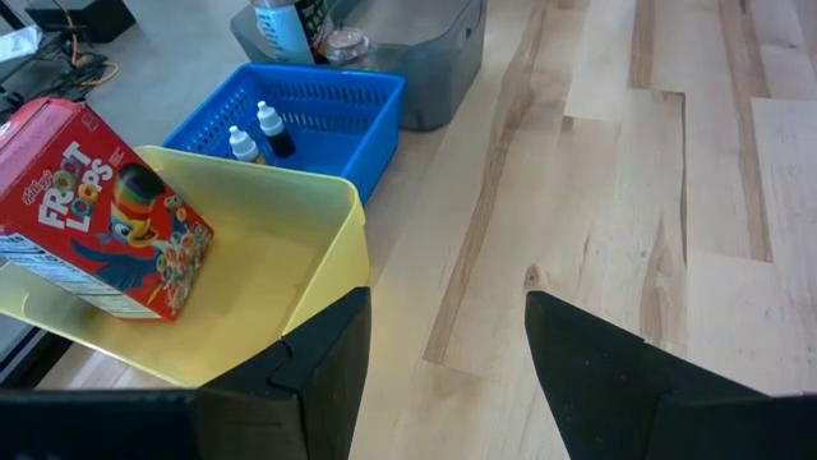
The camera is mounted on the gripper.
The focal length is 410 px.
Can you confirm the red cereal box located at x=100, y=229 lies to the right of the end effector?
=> no
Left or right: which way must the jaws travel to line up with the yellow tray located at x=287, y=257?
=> left
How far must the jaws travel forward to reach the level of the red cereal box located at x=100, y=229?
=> 11 cm
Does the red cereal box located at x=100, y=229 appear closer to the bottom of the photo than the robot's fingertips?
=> no
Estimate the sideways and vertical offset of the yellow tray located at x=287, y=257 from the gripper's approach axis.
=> left by 10 cm, down by 6 cm
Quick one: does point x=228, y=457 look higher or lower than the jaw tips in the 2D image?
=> lower
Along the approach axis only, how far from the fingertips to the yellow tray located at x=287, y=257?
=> 17 cm
